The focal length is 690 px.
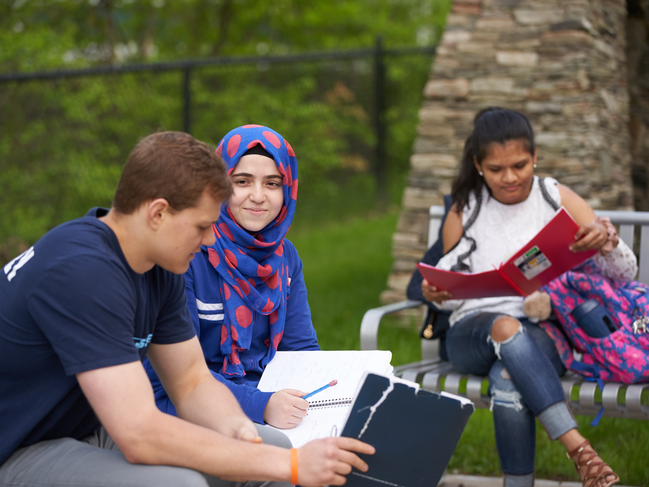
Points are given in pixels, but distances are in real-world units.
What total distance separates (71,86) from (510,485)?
675 centimetres

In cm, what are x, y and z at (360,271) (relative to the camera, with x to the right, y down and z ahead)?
(38, 30, 744)

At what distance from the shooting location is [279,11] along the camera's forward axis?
12950 mm

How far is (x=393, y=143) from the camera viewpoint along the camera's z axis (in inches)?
458

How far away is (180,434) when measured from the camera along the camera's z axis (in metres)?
1.59

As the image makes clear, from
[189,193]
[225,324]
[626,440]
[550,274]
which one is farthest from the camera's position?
[626,440]

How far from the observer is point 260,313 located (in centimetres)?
239

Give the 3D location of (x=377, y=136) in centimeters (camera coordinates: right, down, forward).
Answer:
(84, -170, 1107)

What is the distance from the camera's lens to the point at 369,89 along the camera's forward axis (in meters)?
11.0

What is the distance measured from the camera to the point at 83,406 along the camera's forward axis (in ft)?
5.83

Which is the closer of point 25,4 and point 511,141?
point 511,141

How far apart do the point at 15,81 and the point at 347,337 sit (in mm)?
4306

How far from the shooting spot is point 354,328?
5319 millimetres

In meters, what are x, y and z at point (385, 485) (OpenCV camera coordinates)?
(0.15, 0.60, 1.73)

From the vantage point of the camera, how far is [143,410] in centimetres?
155

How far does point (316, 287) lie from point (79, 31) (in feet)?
27.2

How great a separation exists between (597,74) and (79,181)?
533 centimetres

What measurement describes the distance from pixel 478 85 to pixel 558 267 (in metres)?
2.80

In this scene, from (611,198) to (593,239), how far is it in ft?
8.77

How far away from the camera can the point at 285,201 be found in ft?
8.30

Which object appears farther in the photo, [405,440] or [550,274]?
[550,274]

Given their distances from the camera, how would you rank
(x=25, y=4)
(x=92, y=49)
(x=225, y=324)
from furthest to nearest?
1. (x=92, y=49)
2. (x=25, y=4)
3. (x=225, y=324)

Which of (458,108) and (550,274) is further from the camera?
(458,108)
